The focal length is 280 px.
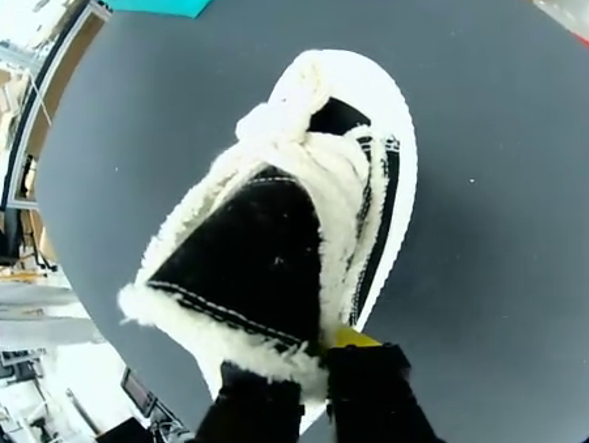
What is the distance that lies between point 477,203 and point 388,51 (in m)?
0.157

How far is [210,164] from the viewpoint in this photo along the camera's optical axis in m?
0.254

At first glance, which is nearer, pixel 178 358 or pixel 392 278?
pixel 392 278

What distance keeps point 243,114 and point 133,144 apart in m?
0.162

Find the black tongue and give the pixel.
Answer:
[256,251]

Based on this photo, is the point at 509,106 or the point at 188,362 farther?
the point at 188,362

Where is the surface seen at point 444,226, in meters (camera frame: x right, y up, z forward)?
(0.116, -0.005, 0.190)

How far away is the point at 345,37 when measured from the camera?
21.9 cm

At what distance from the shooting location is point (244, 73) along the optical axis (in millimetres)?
249

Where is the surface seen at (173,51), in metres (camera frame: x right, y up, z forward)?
(-0.166, 0.222, 0.287)

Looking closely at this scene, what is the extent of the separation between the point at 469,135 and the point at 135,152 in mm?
360

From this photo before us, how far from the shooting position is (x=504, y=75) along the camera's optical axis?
17.1 centimetres

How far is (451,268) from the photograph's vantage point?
187 millimetres

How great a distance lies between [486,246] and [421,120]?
116 millimetres

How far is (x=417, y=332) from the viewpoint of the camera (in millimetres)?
192

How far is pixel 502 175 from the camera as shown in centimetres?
17.5

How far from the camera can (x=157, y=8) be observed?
299 mm

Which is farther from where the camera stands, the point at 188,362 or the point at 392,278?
the point at 188,362
